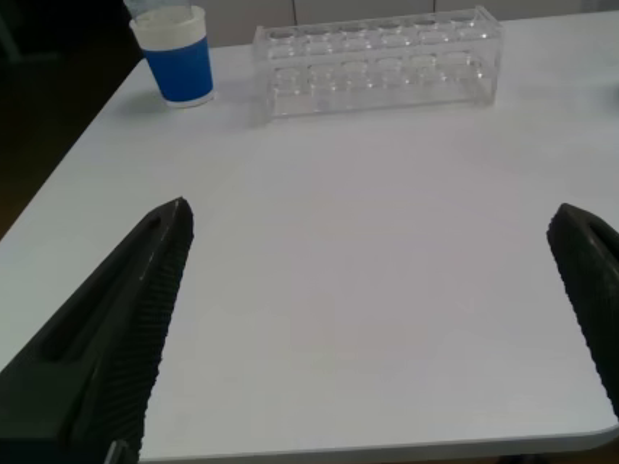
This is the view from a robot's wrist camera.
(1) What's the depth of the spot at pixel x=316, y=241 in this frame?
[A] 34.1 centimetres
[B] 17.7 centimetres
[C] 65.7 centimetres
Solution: [A]
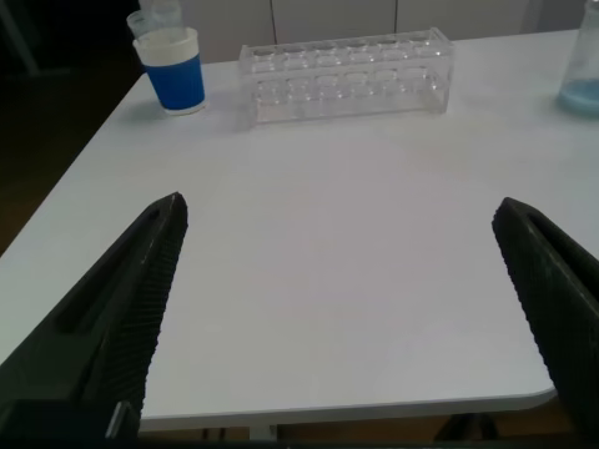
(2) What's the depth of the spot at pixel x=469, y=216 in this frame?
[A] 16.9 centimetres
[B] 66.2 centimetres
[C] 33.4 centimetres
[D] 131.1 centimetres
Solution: [C]
